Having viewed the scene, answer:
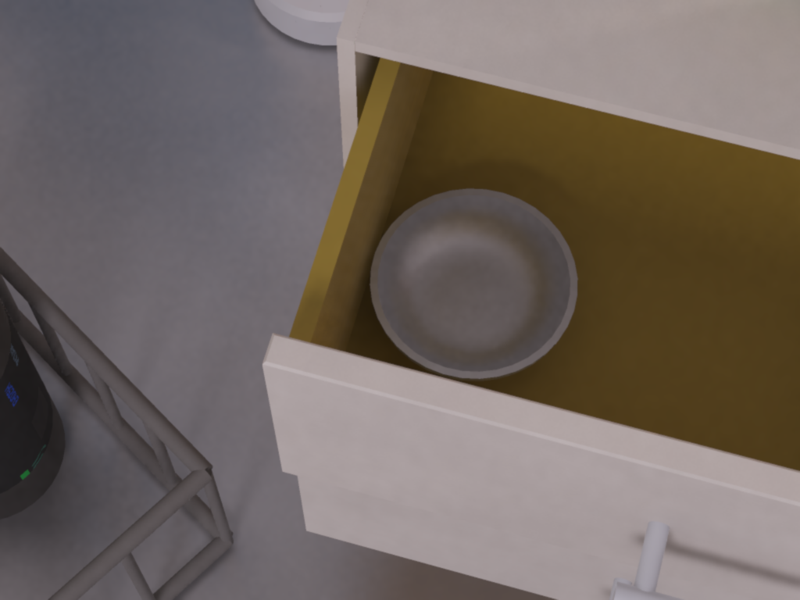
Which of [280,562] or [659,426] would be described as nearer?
[659,426]

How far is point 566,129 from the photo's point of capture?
2.533 feet

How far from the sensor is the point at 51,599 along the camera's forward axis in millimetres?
833

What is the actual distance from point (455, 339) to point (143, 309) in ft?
1.155

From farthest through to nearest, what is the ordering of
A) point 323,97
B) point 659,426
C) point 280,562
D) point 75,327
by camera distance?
point 323,97
point 280,562
point 75,327
point 659,426

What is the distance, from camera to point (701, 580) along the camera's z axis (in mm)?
688

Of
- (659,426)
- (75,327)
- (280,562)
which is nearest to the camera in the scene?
(659,426)

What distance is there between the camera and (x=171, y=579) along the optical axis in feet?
3.152

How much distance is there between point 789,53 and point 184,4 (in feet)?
1.845

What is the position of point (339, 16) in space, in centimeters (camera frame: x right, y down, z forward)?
(-3.7, -17.3, 107.5)

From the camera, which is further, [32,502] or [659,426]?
[32,502]

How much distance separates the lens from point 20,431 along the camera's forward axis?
0.908m

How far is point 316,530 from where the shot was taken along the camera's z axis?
831mm

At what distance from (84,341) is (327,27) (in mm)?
296

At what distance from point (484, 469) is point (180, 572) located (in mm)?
368

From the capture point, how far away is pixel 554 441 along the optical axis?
0.590 meters

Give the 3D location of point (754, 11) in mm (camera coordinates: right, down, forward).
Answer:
(130, -106, 645)

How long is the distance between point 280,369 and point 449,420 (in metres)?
0.060

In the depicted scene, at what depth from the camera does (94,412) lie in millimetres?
1001

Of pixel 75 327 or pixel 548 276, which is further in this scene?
pixel 75 327

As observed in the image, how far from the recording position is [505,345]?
0.727m

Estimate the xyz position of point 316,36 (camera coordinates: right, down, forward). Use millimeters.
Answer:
(-52, -164, 1093)

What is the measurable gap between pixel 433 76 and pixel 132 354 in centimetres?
32.3
